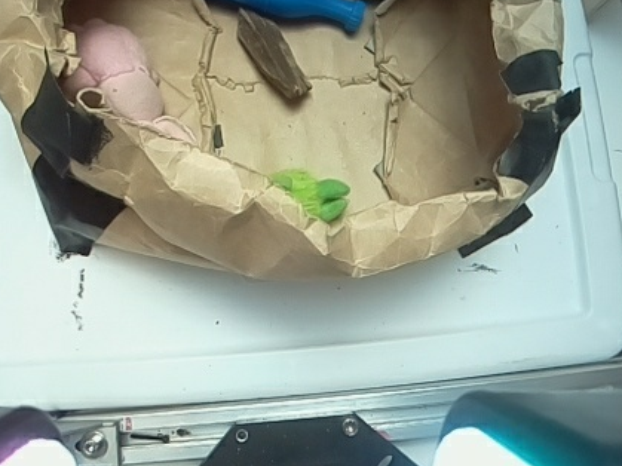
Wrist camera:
wood chip (x, y) ... [273, 54]
